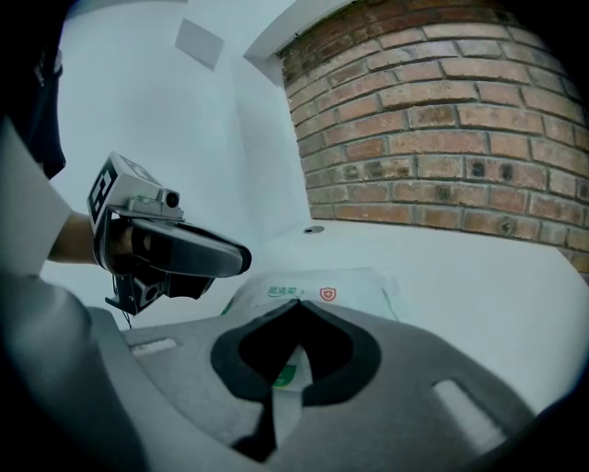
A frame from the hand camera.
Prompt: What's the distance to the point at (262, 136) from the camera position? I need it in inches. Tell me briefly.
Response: Roughly 15.3 inches from the viewpoint.

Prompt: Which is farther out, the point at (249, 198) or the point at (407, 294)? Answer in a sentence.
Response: The more distant is the point at (249, 198).

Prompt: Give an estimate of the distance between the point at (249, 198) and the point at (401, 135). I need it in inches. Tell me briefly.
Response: 17.5 inches or so.

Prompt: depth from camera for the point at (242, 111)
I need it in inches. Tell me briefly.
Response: Estimated at 13.0 inches.

